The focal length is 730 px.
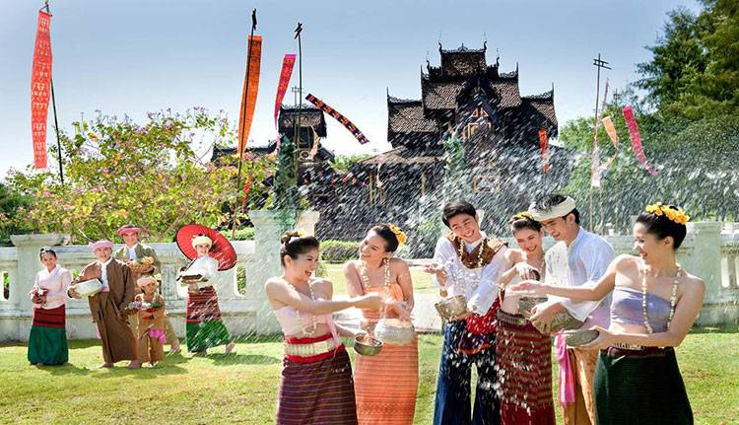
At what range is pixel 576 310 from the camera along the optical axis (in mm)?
4387

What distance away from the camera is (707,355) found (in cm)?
827

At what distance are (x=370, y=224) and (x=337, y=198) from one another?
125 inches

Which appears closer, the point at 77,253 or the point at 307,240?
the point at 307,240

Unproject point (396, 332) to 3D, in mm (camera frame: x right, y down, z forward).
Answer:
(164, 729, 4434)

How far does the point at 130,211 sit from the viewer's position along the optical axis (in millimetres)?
14164

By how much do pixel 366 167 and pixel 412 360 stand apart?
24830mm

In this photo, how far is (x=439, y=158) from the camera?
95.7 ft

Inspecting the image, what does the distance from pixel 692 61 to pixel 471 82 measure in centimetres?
831

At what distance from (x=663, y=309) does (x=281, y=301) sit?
79.8 inches

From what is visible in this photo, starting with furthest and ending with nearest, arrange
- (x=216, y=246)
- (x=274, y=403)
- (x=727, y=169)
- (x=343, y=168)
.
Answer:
(x=343, y=168) > (x=727, y=169) > (x=216, y=246) > (x=274, y=403)

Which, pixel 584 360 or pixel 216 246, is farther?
pixel 216 246

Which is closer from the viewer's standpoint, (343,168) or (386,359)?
(386,359)

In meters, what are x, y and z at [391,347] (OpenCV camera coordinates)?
(0.15, 0.90, 4.88)

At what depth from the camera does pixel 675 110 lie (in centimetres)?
2431

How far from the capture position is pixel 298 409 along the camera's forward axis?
4137 mm

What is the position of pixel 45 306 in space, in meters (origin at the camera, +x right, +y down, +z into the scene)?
(-4.07, 1.18, 9.19)

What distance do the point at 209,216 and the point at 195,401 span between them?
339 inches

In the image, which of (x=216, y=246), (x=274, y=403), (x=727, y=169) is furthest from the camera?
(x=727, y=169)

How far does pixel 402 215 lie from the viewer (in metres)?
29.7

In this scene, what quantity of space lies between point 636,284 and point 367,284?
1898 millimetres

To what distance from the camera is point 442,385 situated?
4.77m

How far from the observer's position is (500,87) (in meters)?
31.8
